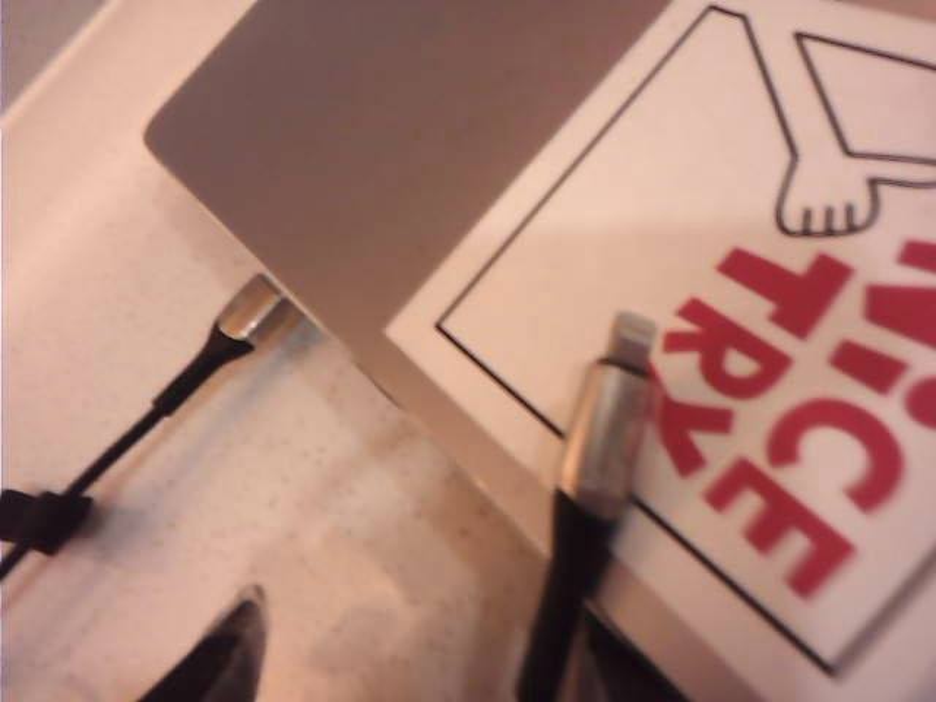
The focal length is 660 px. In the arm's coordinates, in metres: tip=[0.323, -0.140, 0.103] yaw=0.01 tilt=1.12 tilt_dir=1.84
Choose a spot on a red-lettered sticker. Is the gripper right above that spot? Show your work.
Red-lettered sticker: pixel (731, 367)
Where the gripper would land: (499, 645)
Offset right in the picture ~ 0.047 m
Offset up in the picture ~ 0.033 m
Picture right, in the arm's axes = (cos(yaw), sin(yaw)) = (cos(0.01), sin(0.01)) = (1.000, 0.010)
Picture up, in the arm's axes = (-sin(yaw), cos(yaw)) = (-0.010, 1.000)
Move = offset right * picture right + offset up * picture up = 0.047 * (1.000, 0.010) + 0.033 * (-0.010, 1.000) = (0.047, 0.033) m
Goal = tip + move = (0.323, -0.140) + (0.047, 0.033) = (0.370, -0.107) m
Distance to move = sqrt(0.047**2 + 0.033**2) = 0.057 m
Lined up (within 0.02 m)? 0.057 >= 0.02, so no
